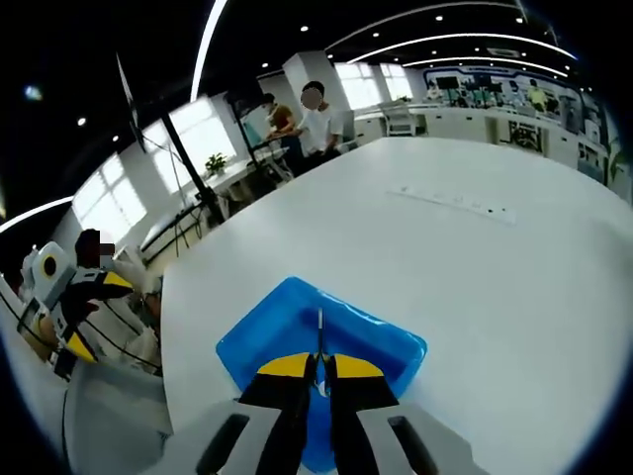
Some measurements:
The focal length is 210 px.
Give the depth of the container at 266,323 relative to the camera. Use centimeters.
22 cm
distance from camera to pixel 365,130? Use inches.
105 in
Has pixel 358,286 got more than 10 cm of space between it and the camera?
yes
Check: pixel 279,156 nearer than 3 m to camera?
yes
